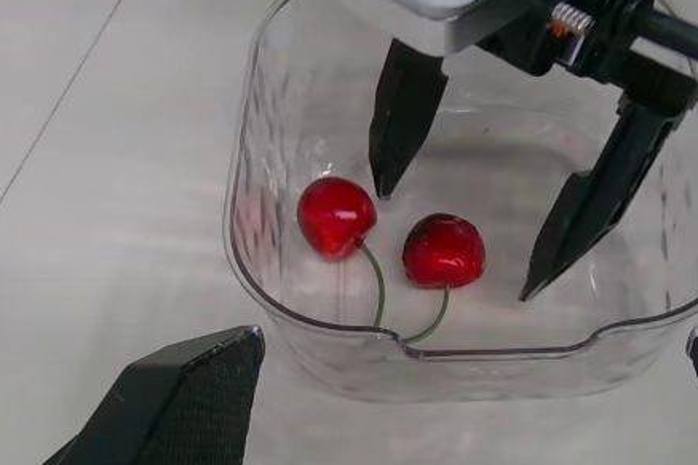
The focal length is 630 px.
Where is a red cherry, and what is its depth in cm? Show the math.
Position in the image: (334, 205)
Endpoints: (307, 188), (362, 243)
Span in the image = √((362 − 307)² + (243 − 188)²) = 78 px
Physical span ≈ 3.0 cm
Distance = focal length × physical span / span in the image = 630 × 3.0 / 78 = 24.2 cm
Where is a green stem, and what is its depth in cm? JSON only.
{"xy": [441, 315], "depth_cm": 24.6}
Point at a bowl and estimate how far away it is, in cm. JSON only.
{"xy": [511, 131], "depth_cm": 28.9}
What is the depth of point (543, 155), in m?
0.283
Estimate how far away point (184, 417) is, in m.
0.070
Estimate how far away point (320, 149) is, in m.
0.281
